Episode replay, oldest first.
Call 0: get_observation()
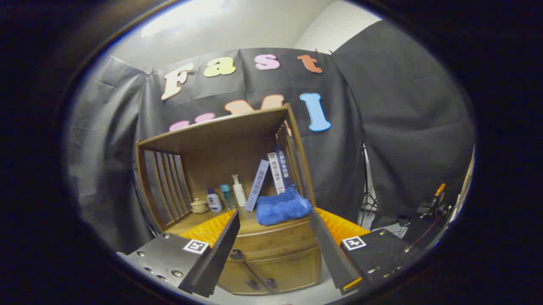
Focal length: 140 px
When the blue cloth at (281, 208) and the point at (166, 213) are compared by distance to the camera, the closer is the blue cloth at (281, 208).
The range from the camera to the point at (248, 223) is 42.8 cm.
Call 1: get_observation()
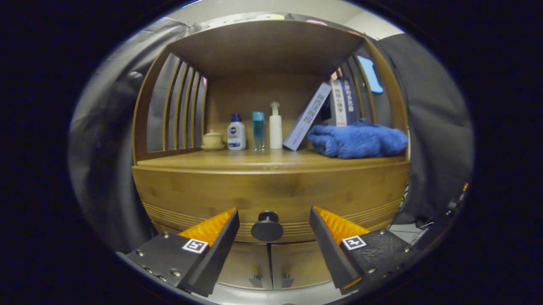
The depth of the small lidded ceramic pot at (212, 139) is 42.9 cm.
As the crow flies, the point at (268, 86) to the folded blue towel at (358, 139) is 44.6 cm.
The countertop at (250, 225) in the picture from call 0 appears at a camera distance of 41.5 cm.
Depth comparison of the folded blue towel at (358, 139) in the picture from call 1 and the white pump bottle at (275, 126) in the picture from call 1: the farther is the white pump bottle.
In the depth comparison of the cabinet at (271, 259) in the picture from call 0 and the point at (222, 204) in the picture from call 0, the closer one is the cabinet at (271, 259) in the picture from call 0.
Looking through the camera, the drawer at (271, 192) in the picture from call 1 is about 16.7 cm away.
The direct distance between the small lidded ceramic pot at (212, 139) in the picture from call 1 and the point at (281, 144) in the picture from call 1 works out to 23.0 cm.
